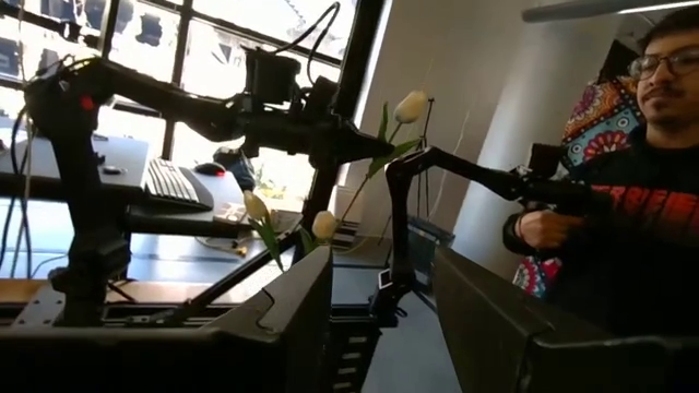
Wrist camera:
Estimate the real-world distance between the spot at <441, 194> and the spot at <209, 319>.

~2.98m

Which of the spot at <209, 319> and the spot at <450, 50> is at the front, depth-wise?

the spot at <209, 319>

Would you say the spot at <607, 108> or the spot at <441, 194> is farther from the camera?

the spot at <441, 194>

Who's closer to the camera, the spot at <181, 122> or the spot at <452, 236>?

the spot at <181, 122>

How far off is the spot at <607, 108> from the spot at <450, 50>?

~1.96m

